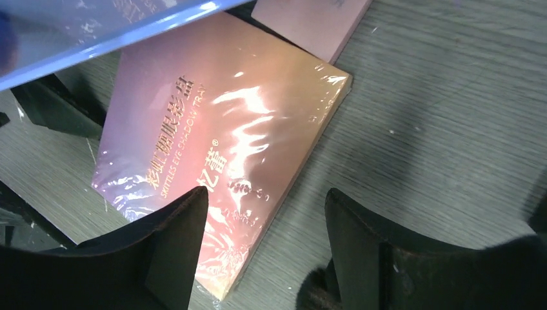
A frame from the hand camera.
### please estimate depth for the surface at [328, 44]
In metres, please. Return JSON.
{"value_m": 0.139}

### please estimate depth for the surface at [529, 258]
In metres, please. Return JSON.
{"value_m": 0.036}

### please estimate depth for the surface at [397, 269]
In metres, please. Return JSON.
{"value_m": 0.065}

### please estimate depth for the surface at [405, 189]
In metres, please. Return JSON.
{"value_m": 0.146}

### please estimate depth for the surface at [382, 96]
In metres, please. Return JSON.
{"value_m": 0.142}

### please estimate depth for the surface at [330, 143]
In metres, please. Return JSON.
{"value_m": 0.157}

